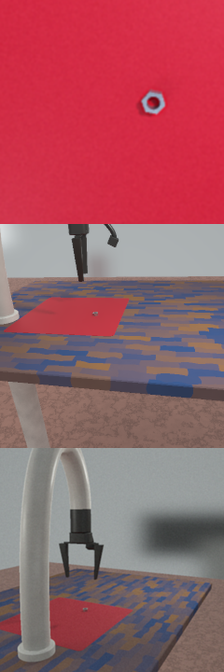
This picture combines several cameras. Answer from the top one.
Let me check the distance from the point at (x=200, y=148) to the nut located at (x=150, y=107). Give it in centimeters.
5.9
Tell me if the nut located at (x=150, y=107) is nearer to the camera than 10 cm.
no
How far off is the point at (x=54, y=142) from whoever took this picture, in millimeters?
244
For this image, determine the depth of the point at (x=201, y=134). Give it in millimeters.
220
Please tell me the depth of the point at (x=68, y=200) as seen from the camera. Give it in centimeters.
26.3
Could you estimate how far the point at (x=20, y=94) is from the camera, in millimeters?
234
